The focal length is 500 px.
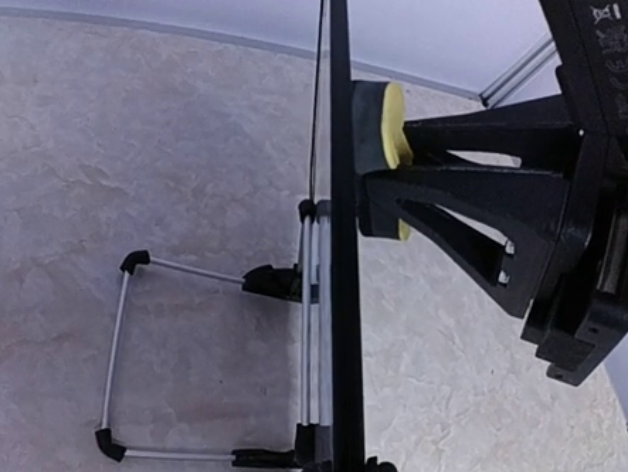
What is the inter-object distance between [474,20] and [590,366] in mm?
692

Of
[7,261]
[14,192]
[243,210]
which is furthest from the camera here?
[243,210]

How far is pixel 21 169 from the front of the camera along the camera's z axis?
0.36 metres

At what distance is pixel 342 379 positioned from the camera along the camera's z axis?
95mm

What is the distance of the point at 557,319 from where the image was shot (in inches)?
5.47

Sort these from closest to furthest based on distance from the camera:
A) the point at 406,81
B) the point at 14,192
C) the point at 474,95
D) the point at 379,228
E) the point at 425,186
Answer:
the point at 425,186, the point at 379,228, the point at 14,192, the point at 406,81, the point at 474,95

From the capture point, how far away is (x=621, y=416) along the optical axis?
2.033ft

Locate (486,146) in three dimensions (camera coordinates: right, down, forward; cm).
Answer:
(6.3, -3.3, 17.5)

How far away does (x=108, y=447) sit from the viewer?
0.30 metres

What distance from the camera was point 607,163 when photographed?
135 millimetres

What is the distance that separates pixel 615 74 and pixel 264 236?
0.39 meters

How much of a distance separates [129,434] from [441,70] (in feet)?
2.39

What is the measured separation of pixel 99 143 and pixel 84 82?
7.6 centimetres

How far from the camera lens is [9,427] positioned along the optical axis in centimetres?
27.3

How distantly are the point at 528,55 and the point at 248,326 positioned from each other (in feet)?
2.37

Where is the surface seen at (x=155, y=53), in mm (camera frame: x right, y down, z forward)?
(-174, -197, 502)

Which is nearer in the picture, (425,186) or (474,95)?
(425,186)

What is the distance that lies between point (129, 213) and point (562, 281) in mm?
347

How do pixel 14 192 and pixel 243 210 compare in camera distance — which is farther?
pixel 243 210

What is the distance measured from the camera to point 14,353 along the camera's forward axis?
0.982 ft

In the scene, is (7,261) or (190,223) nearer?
(7,261)

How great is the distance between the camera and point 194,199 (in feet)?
1.45

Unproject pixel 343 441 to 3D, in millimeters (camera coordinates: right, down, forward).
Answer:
(5, 38, 88)
